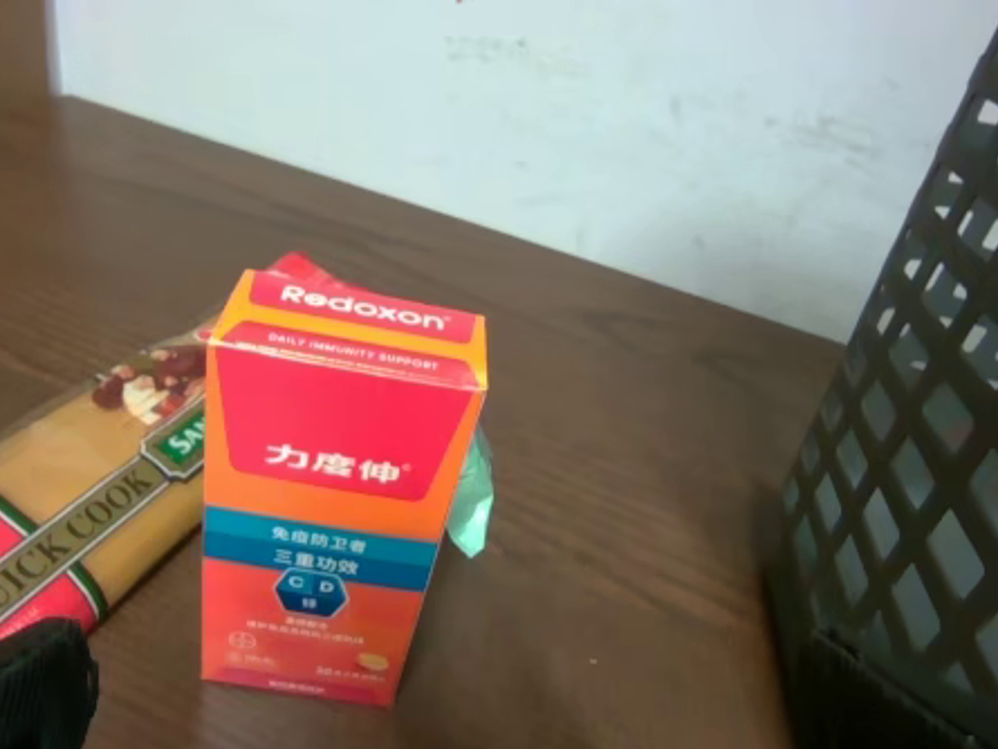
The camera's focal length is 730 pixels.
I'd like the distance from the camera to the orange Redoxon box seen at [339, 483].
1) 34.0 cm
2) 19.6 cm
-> 2
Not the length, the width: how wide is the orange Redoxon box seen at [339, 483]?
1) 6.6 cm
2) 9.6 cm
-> 1
